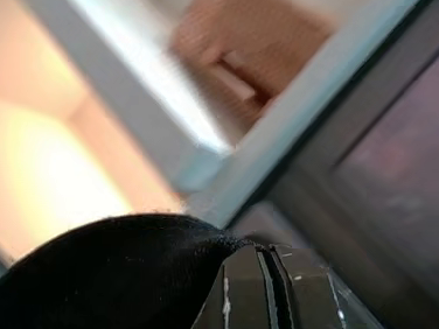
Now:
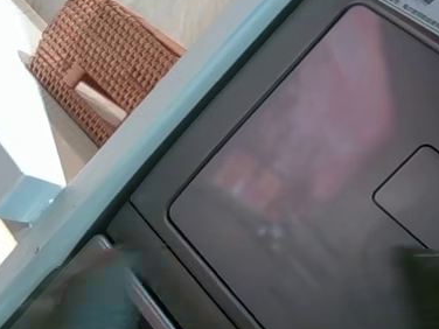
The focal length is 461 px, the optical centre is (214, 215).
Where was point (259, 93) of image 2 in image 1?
[433, 49]
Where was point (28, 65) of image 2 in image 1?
[170, 47]
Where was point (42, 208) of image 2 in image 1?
[209, 175]
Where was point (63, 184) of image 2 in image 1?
[228, 152]
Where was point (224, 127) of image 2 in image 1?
[394, 87]
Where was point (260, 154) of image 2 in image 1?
[436, 112]
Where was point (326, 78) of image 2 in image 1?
out of view
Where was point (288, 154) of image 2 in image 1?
out of view
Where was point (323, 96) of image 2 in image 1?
out of view
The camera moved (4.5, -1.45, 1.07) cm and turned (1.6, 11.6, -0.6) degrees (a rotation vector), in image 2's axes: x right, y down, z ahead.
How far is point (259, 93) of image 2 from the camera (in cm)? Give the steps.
Same point in image 1: (433, 49)
Lens distortion: small
With the camera's turn undone = (433, 49) rotated by (-1.6, -11.6, 0.6) degrees = (327, 76)
Parallax in x = 327 - 259 = 68 px
Pixels from centre = 327 - 214 = 113 px
Depth = (focal length · move right - pixels from centre · move ahead) / parallax = (461 · 4.5 - 113 · 1.07) / 68 = (2074.5 - 120.91) / 68 = 1953.59 / 68 = 28.7 cm
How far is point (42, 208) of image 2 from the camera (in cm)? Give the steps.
Same point in image 1: (209, 175)
Lens distortion: small
With the camera's turn undone = (209, 175) rotated by (-1.6, -11.6, 0.6) degrees = (115, 187)
Parallax in x = 115 - 42 = 73 px
Pixels from centre = 115 - 214 = -99 px
Depth = (focal length · move right - pixels from centre · move ahead) / parallax = (461 · 4.5 - (-99) · 1.07) / 73 = (2074.5 - (-105.93)) / 73 = 2180.43 / 73 = 29.9 cm
